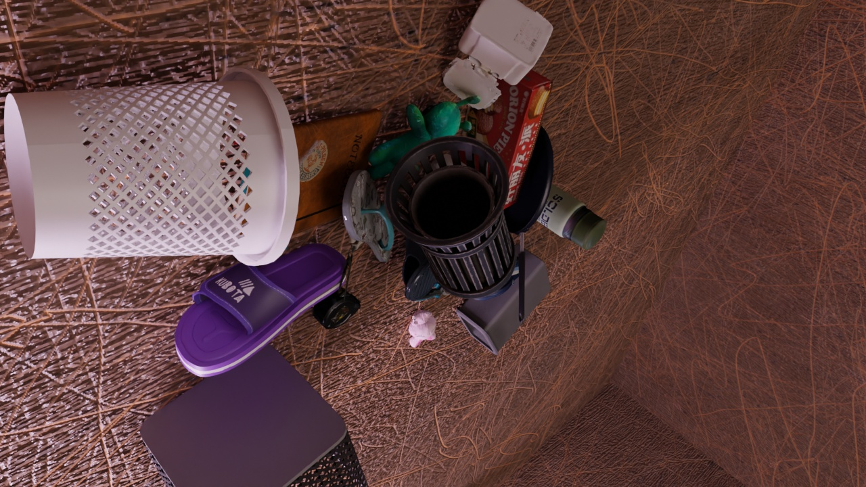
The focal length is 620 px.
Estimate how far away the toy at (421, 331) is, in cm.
132.3
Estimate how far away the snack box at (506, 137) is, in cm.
102.5
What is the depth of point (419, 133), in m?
0.873
